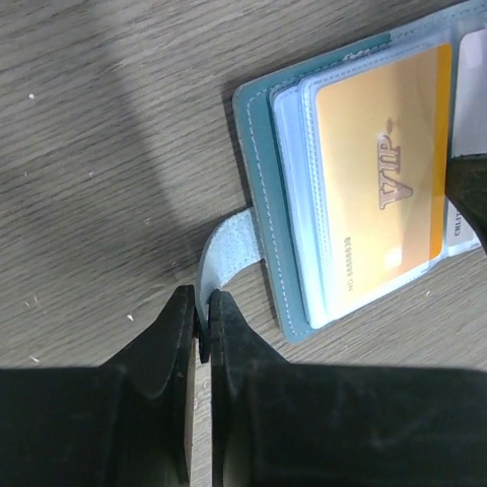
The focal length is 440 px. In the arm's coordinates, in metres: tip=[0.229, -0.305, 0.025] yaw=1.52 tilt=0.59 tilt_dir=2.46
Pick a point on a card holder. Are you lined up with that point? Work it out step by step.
Card holder: at (275, 101)
Where the gripper would land: (188, 284)
Gap right in the image ≈ 0.023 m
Gap up in the image ≈ 0.064 m
Image right, in the arm's axes = (cos(yaw), sin(yaw)) = (cos(1.52), sin(1.52)) = (0.051, 0.999)
Image up, in the arm's axes = (-sin(yaw), cos(yaw)) = (-0.999, 0.051)
Move = gap right × image right + gap up × image up = 0.023 × (0.051, 0.999) + 0.064 × (-0.999, 0.051) = (-0.063, 0.026) m
Goal = tip + move = (0.229, -0.305) + (-0.063, 0.026) = (0.166, -0.279) m
Distance to move = √((-0.063)² + 0.026²) = 0.068 m
Lined up (within 0.02 m)? 0.068 ≥ 0.02, so no
